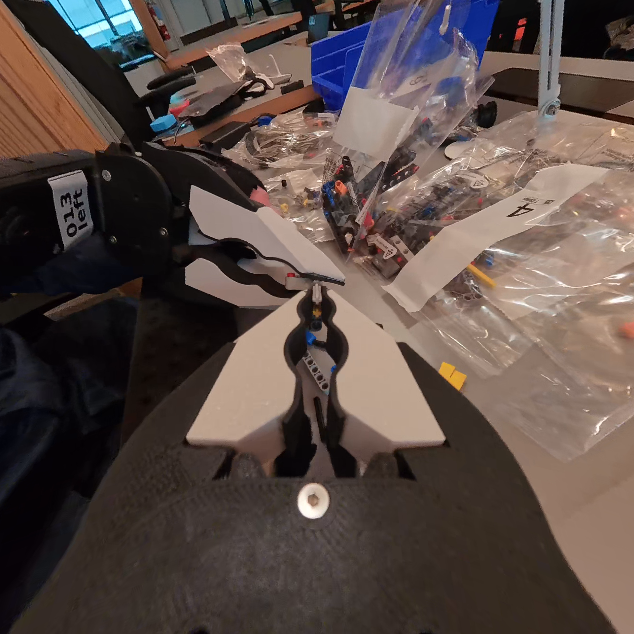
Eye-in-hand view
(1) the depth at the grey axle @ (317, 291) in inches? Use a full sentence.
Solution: In camera coordinates, the grey axle @ (317, 291) has a depth of 5.1 inches.
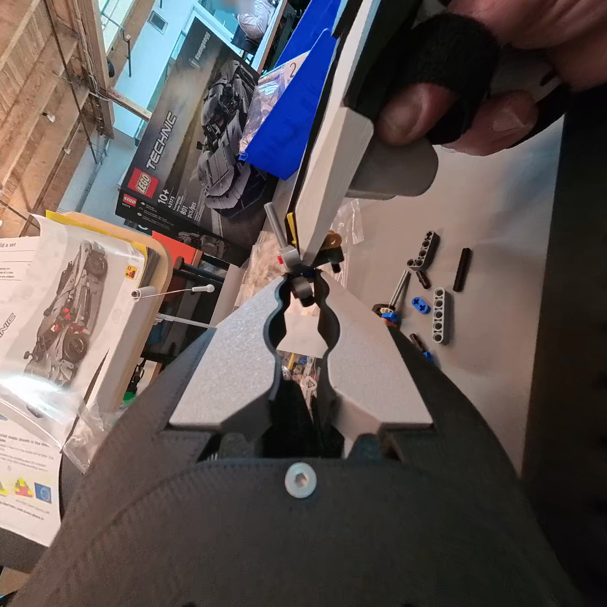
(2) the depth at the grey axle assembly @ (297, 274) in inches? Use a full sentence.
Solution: In camera coordinates, the grey axle assembly @ (297, 274) has a depth of 5.2 inches.
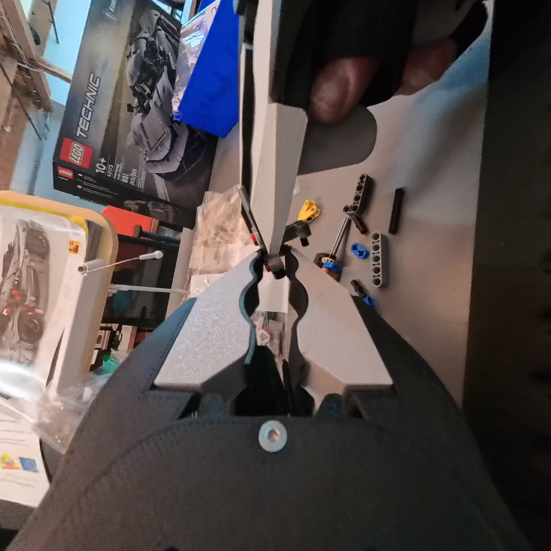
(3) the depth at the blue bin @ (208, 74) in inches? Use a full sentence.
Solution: In camera coordinates, the blue bin @ (208, 74) has a depth of 14.2 inches.
